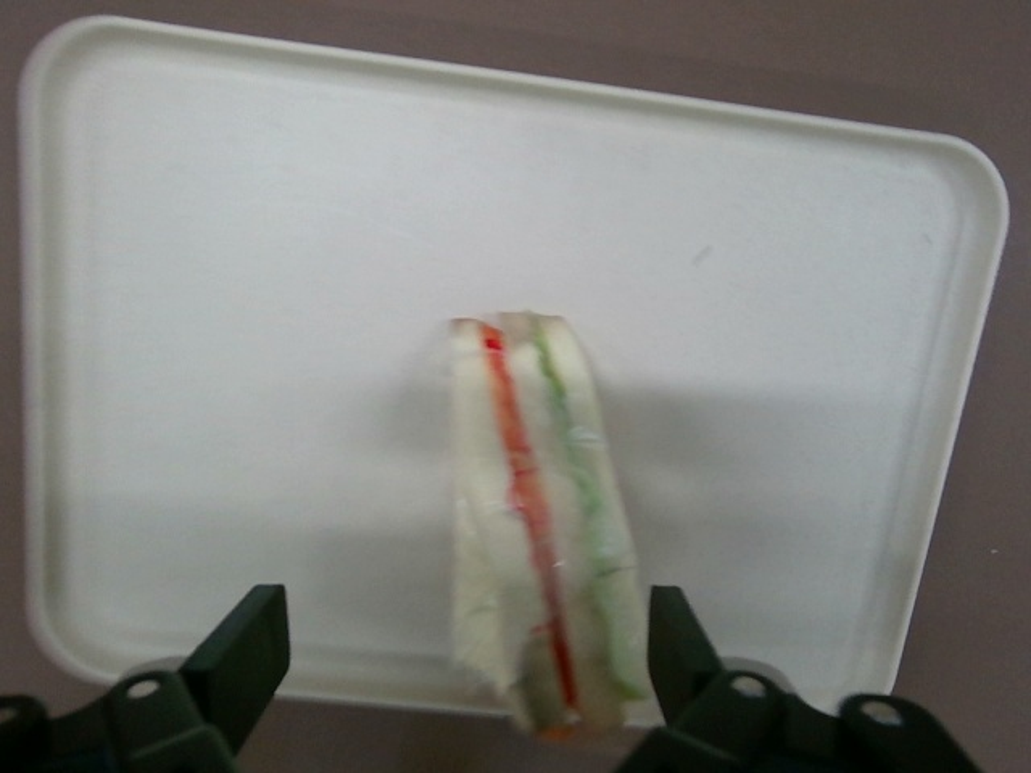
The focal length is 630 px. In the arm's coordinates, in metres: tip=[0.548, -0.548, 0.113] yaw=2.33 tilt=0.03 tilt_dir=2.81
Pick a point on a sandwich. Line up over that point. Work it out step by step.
Sandwich: pixel (540, 532)
Going straight down, the gripper lands at: (478, 532)
Error right in the picture ≈ 0.020 m
Error up in the picture ≈ 0.001 m
Picture right, in the arm's axes = (cos(yaw), sin(yaw)) = (cos(2.33), sin(2.33)) = (-0.688, 0.725)
Picture up, in the arm's axes = (-sin(yaw), cos(yaw)) = (-0.725, -0.688)
Move = error right × picture right + error up × picture up = 0.020 × (-0.688, 0.725) + 0.001 × (-0.725, -0.688) = (-0.014, 0.014) m
Goal = tip + move = (0.548, -0.548) + (-0.014, 0.014) = (0.534, -0.534) m
Distance to move = √((-0.014)² + 0.014²) = 0.01980 m
Already lined up (within 0.02 m)? 0.01980 < 0.02, so yes
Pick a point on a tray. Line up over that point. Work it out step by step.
Tray: pixel (210, 290)
Going straight down, the gripper lands at: (478, 532)
Error right in the picture ≈ -0.106 m
Error up in the picture ≈ 0.081 m
Picture right, in the arm's axes = (cos(yaw), sin(yaw)) = (cos(2.33), sin(2.33)) = (-0.688, 0.725)
Picture up, in the arm's axes = (-sin(yaw), cos(yaw)) = (-0.725, -0.688)
Move = error right × picture right + error up × picture up = -0.106 × (-0.688, 0.725) + 0.081 × (-0.725, -0.688) = (0.014, -0.133) m
Goal = tip + move = (0.548, -0.548) + (0.014, -0.133) = (0.562, -0.681) m
Distance to move = √(0.014² + (-0.133)²) = 0.134 m
Already lined up (within 0.02 m)? 0.134 ≥ 0.02, so no
